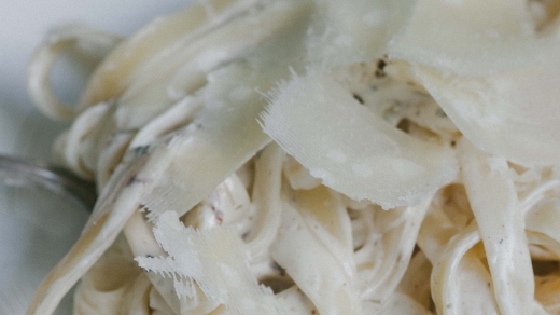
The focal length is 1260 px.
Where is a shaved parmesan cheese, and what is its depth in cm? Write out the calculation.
Pixel: (353, 145)
Opposite edges: (271, 101), (437, 188)
Apparent size = √((437 - 271)² + (188 - 101)²) = 187 px
Physical size ≈ 3.4 cm
Depth = focal length · physical size / apparent size = 1260 · 3.4 / 187 = 22.9 cm
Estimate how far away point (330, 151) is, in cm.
22.6
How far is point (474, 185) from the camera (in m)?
0.241
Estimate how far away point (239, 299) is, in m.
0.223
